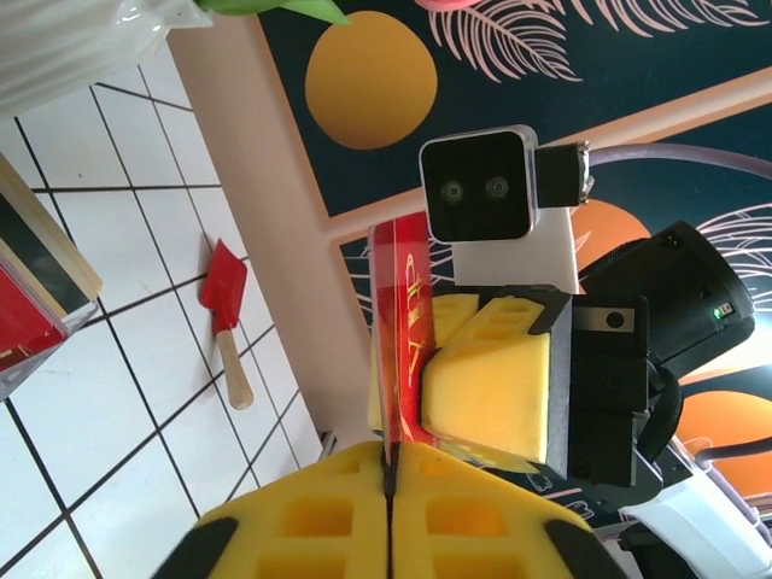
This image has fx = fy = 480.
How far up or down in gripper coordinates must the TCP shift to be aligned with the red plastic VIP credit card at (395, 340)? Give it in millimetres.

24 millimetres up

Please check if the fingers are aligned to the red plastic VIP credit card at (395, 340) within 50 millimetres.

yes

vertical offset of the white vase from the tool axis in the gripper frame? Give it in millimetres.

78 millimetres up

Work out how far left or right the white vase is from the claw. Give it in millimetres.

159 millimetres left

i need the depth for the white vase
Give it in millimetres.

228 millimetres

